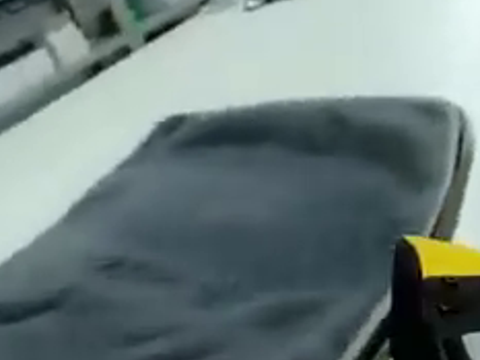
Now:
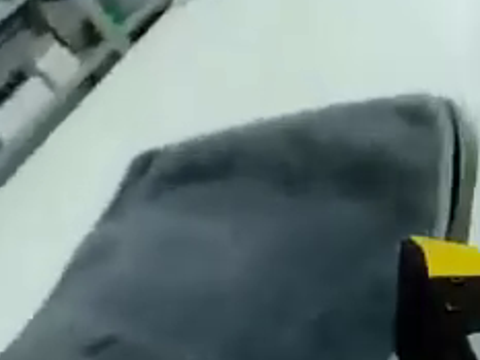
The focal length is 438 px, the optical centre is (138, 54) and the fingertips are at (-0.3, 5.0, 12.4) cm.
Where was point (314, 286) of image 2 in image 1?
[332, 224]
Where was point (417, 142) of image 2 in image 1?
[430, 128]
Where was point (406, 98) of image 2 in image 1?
[425, 99]
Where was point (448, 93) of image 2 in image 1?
[459, 102]
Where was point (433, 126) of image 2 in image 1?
[445, 120]
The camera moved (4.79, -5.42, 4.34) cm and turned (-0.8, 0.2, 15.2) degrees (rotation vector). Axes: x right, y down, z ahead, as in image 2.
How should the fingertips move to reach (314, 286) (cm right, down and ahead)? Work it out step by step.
Same point in image 1: (332, 224)
Lens distortion: too large to triangulate
Depth by eye ≈ 18.6 cm
Right of the camera ≈ 8.9 cm
Down from the camera ≈ 11.8 cm
From the fingertips = (right, down, depth) - fingertips = (8.9, 11.8, 18.6) - (-0.3, 5.0, 12.4) = (9.2, 6.8, 6.2) cm
Between the fingers? no
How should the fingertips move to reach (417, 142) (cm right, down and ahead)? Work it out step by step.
Same point in image 1: (430, 128)
Lens distortion: too large to triangulate
Depth by eye ≈ 19.5 cm
Right of the camera ≈ 14.8 cm
Down from the camera ≈ 4.7 cm
From the fingertips = (right, down, depth) - fingertips = (14.8, 4.7, 19.5) - (-0.3, 5.0, 12.4) = (15.1, -0.3, 7.1) cm
Between the fingers? no
